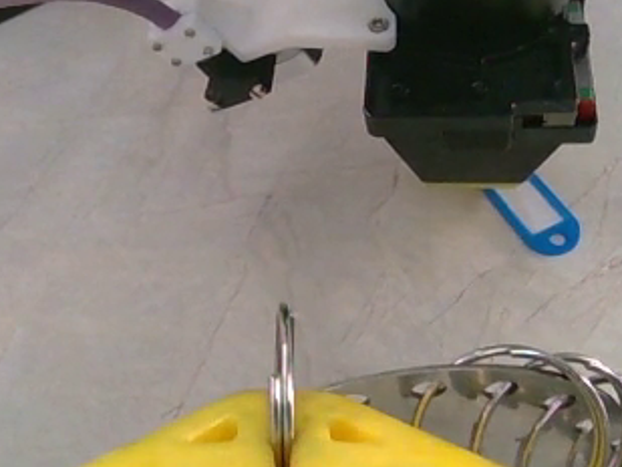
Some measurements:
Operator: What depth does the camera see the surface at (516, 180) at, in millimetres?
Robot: around 289 mm
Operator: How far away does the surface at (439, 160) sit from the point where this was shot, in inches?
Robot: around 10.7 in
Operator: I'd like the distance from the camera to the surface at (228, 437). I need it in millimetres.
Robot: around 84 mm
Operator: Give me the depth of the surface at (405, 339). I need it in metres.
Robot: around 0.295 m
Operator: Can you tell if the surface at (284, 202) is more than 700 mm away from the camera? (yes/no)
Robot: no
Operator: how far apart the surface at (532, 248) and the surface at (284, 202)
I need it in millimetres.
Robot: around 102 mm
